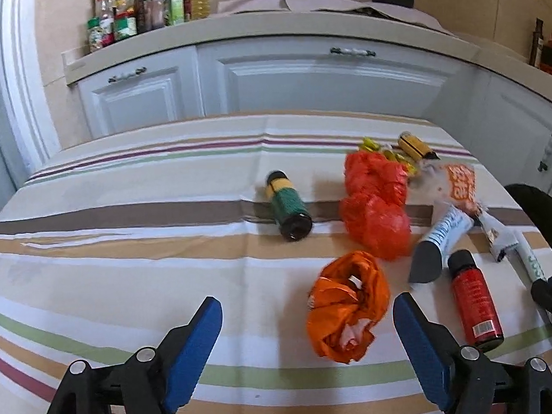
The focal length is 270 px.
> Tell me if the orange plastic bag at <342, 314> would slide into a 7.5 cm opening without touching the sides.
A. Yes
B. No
A
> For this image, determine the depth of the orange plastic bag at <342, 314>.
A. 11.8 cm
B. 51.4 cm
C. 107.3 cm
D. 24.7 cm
A
